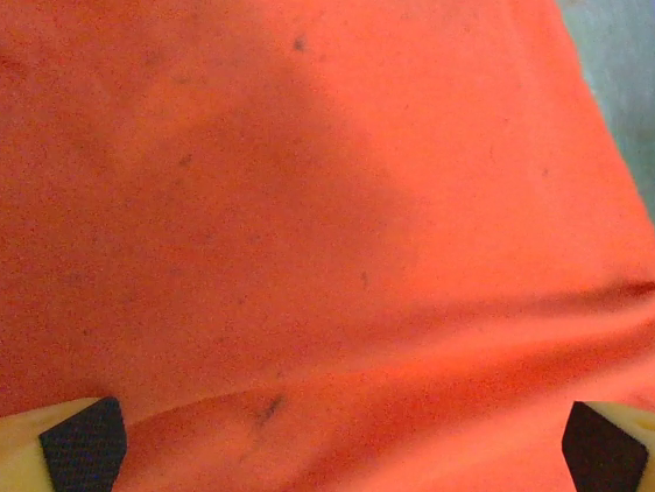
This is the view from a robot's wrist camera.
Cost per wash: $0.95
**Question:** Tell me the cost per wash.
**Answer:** The cost per wash is $0.95.

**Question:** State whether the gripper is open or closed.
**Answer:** Open

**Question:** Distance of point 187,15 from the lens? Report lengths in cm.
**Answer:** 11.5 cm

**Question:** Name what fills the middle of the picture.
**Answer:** Orange-red cloth

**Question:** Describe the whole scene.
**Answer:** An orange-red cloth with a few dark spots and some creases covers most of the view, and a shadow falls across its left side. A grey surface shows at the upper right. Two gripper fingers with yellow parts and black pads reach in from the lower corners.

